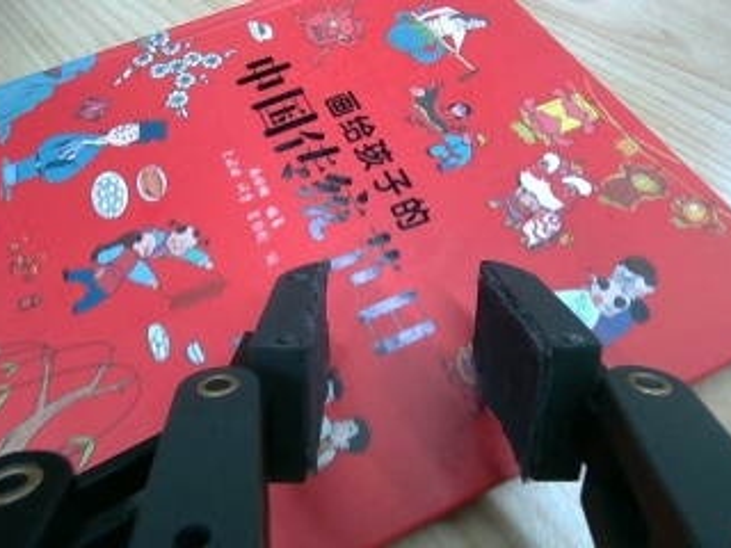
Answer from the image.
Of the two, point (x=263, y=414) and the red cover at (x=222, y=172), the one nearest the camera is point (x=263, y=414).
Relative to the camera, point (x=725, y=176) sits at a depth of 144 mm.
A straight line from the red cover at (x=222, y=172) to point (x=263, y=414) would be 92 mm long.
